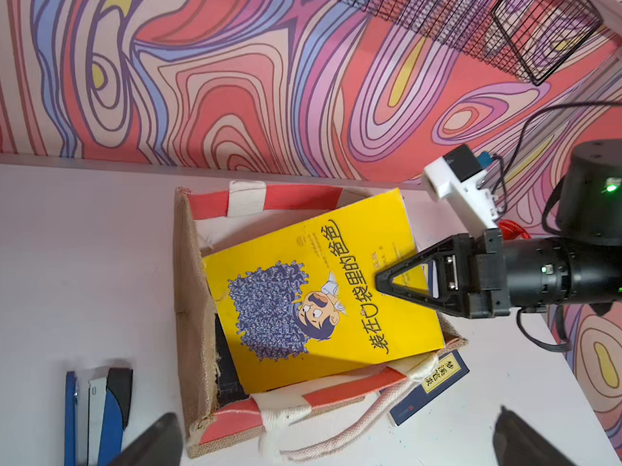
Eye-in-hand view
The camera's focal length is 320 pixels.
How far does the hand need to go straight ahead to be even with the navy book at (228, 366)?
Roughly 194 millimetres
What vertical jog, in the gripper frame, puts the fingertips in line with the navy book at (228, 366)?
Down: 171 millimetres
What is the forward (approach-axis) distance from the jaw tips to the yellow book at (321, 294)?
Roughly 205 millimetres
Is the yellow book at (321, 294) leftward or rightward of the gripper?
Left
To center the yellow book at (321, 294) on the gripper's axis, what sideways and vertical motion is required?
Left: 13 millimetres, down: 91 millimetres
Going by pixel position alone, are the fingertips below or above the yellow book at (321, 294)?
Below
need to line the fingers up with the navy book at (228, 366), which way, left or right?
Left
